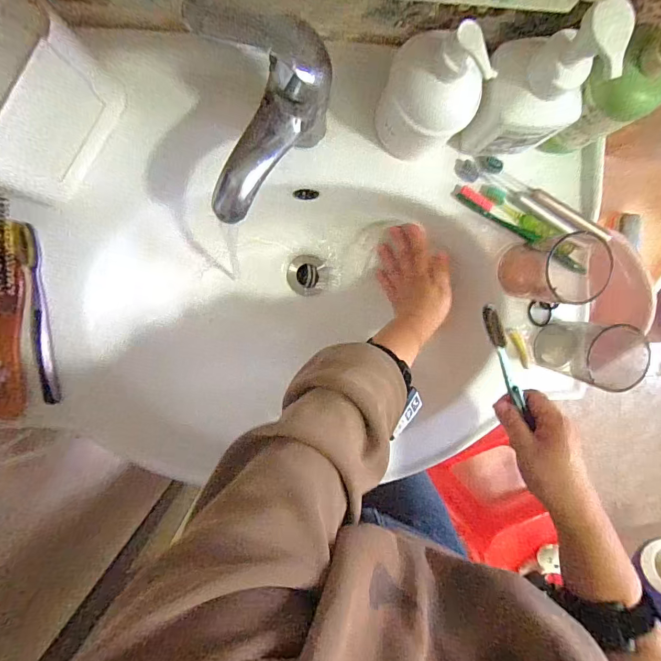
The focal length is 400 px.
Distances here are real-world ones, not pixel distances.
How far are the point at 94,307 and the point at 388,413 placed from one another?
331 millimetres

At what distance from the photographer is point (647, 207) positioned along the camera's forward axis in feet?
2.160

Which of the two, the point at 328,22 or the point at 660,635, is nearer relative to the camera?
the point at 660,635

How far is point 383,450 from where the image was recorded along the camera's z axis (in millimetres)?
334

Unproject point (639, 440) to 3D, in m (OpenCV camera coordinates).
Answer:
(1.060, 0.377, 1.271)

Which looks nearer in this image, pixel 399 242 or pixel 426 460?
pixel 426 460

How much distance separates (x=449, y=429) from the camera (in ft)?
1.532

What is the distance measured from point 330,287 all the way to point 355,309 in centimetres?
4.7

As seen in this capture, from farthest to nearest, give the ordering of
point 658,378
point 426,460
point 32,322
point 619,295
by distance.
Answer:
point 658,378
point 619,295
point 426,460
point 32,322

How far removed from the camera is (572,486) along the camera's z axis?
320mm

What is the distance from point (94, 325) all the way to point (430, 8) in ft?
1.457

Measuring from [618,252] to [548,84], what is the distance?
0.418 meters

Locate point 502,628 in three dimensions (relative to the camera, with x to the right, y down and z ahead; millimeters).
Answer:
(107, 186, 233)

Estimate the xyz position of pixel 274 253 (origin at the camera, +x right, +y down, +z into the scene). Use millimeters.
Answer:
(-73, -104, 554)

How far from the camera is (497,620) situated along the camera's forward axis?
0.784 ft

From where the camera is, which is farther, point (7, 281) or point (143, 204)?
point (143, 204)

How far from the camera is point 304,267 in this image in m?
0.564

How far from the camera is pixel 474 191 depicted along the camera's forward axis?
1.392 ft

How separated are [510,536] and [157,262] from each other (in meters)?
0.854

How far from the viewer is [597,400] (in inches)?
53.96

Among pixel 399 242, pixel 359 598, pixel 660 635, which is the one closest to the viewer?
pixel 359 598

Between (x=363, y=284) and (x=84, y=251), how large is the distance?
1.063 feet

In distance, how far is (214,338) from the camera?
1.787ft
